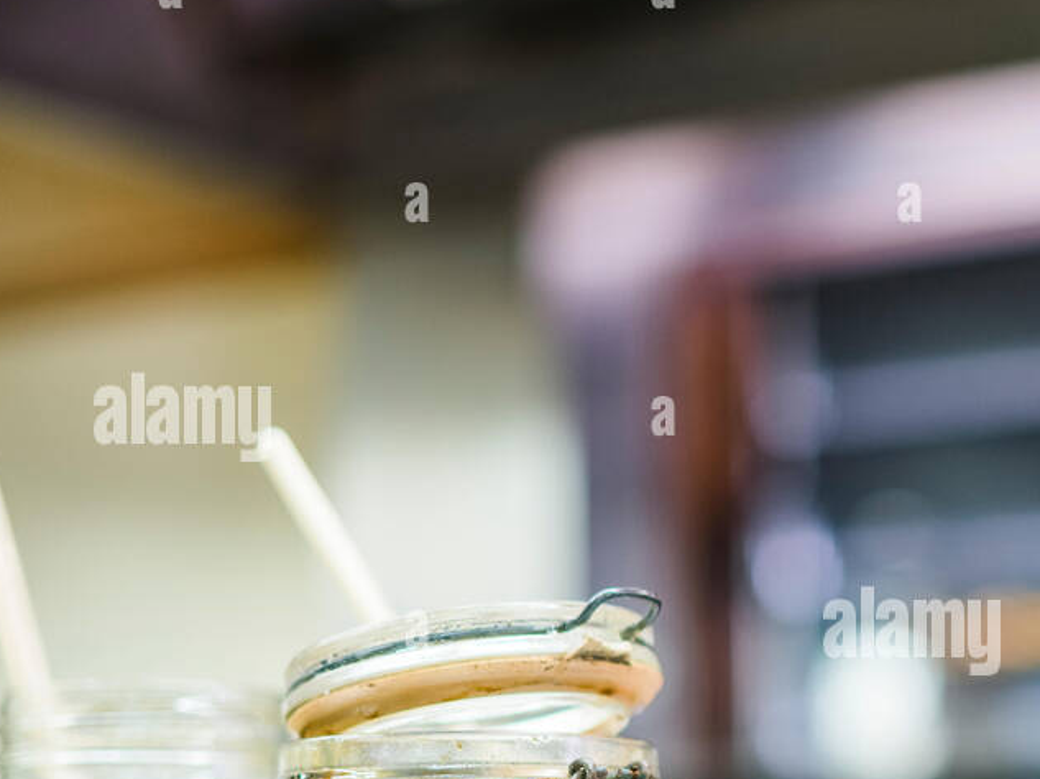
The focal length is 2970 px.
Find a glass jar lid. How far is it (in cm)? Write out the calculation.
Pixel: (483, 669)
Edges: (283, 696), (658, 656)
Size in pixels = √((658 − 283)² + (696 − 656)²) = 377 px
Actual size ≈ 8.5 cm
Depth = focal length × actual size ÷ size in pixels = 2970 × 8.5 ÷ 377 = 67.0 cm
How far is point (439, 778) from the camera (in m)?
0.652
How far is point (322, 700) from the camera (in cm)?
67.2
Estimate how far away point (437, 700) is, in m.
0.664
